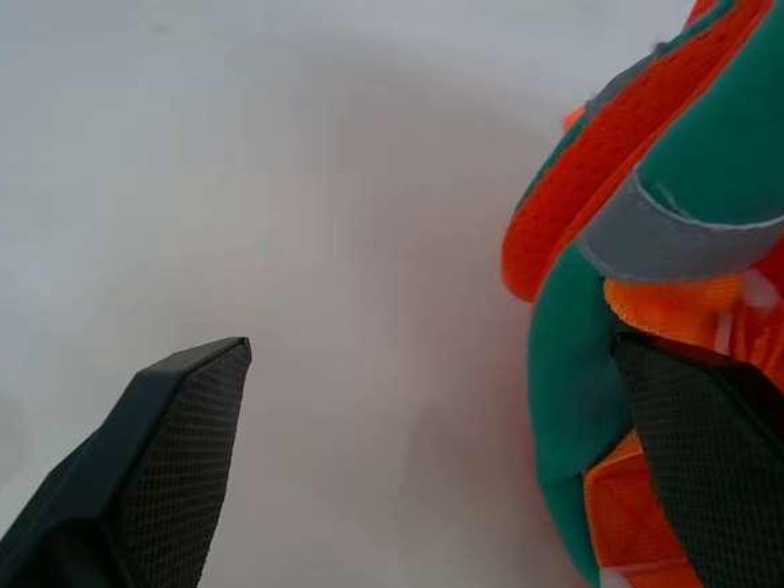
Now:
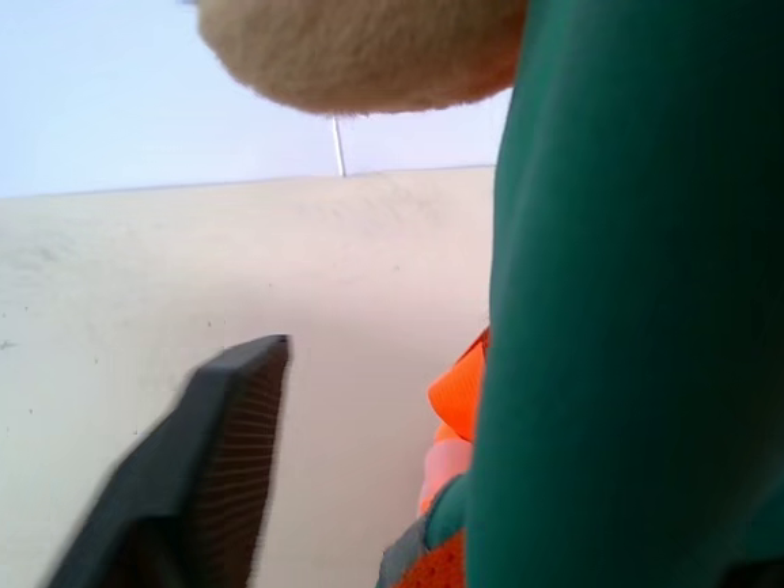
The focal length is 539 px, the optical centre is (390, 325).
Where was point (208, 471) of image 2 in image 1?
on the gripper
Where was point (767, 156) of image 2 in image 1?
out of view
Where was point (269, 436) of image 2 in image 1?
on the gripper
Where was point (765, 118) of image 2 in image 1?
out of view
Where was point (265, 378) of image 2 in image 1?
on the gripper
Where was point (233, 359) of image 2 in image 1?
on the gripper
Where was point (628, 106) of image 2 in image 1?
out of view
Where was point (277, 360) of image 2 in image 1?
on the gripper
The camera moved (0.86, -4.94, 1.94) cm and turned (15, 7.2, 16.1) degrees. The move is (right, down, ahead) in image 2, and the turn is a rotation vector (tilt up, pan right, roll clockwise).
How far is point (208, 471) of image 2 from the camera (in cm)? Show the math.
Match in image 1: it moves with the camera, so can't triangulate
Depth by eye ~ 6.4 cm
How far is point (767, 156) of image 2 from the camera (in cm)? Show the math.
Match in image 1: out of view, so can't triangulate
Depth by eye ~ 4.8 cm
